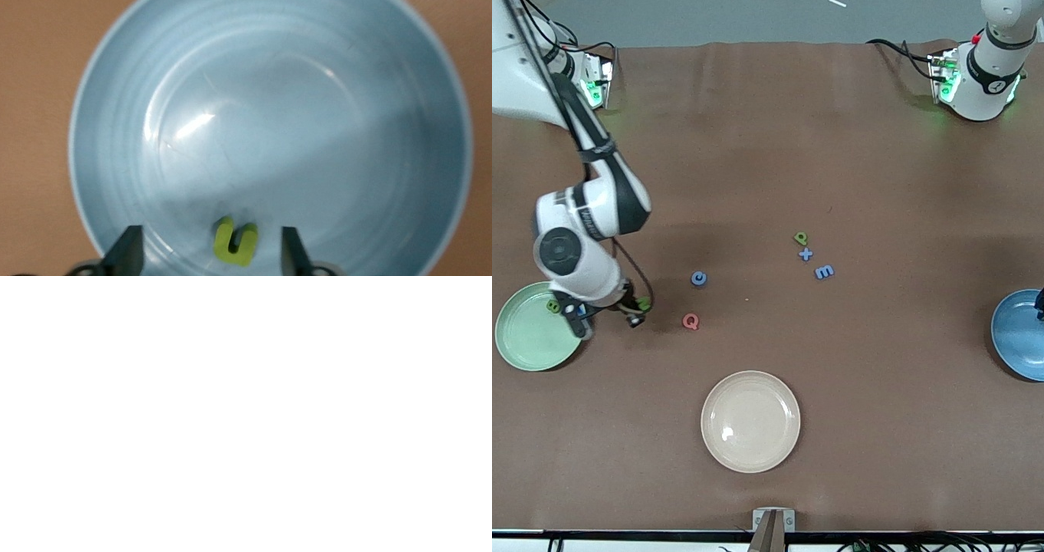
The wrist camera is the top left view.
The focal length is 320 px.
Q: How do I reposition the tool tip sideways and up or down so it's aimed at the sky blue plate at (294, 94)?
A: right: 4.5 cm and up: 8.1 cm
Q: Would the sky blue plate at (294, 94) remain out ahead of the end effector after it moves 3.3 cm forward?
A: no
